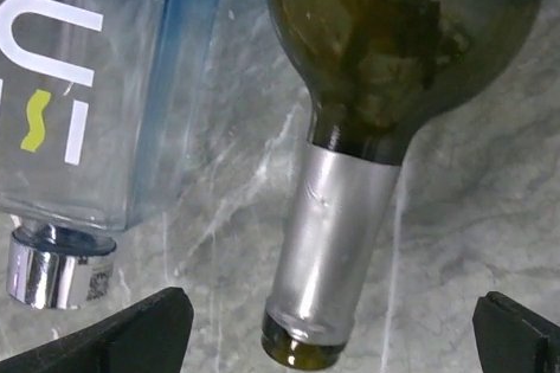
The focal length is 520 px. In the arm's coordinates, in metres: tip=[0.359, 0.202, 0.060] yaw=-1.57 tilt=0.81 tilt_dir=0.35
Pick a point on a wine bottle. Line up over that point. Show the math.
Wine bottle: pixel (403, 31)
Going straight down, the gripper lands at: (333, 304)
Error right in the image ≈ 0.023 m
Error up in the image ≈ 0.072 m
Image right, in the arm's axes = (cos(yaw), sin(yaw)) = (cos(-1.57), sin(-1.57)) = (0.001, -1.000)
Image up, in the arm's axes = (-sin(yaw), cos(yaw)) = (1.000, 0.001)
Move = error right · image right + error up · image up = 0.023 · (0.001, -1.000) + 0.072 · (1.000, 0.001) = (0.072, -0.023) m
New position = tip + move = (0.359, 0.202) + (0.072, -0.023) = (0.431, 0.179) m
Length of the move = √(0.072² + (-0.023)²) = 0.076 m
Already lined up (within 0.02 m)? 0.076 ≥ 0.02, so no
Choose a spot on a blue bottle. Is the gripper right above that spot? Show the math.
Blue bottle: pixel (78, 36)
Going straight down, the gripper lands at: (333, 304)
Error right in the image ≈ -0.067 m
Error up in the image ≈ 0.076 m
Image right, in the arm's axes = (cos(yaw), sin(yaw)) = (cos(-1.57), sin(-1.57)) = (0.001, -1.000)
Image up, in the arm's axes = (-sin(yaw), cos(yaw)) = (1.000, 0.001)
Move = error right · image right + error up · image up = -0.067 · (0.001, -1.000) + 0.076 · (1.000, 0.001) = (0.076, 0.067) m
New position = tip + move = (0.359, 0.202) + (0.076, 0.067) = (0.435, 0.269) m
Length of the move = √(0.076² + 0.067²) = 0.101 m
Lined up (within 0.02 m)? 0.101 ≥ 0.02, so no
